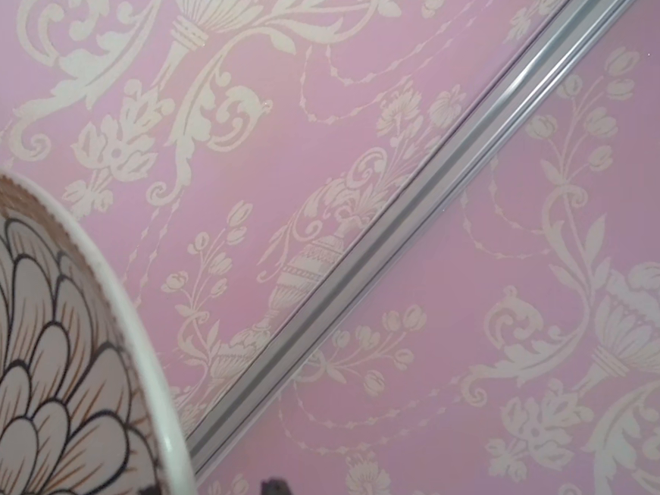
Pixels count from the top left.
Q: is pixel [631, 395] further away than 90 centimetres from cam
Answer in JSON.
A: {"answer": false}
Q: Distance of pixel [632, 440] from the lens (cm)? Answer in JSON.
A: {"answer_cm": 46.8}
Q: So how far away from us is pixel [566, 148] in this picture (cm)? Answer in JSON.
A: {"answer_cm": 51.9}
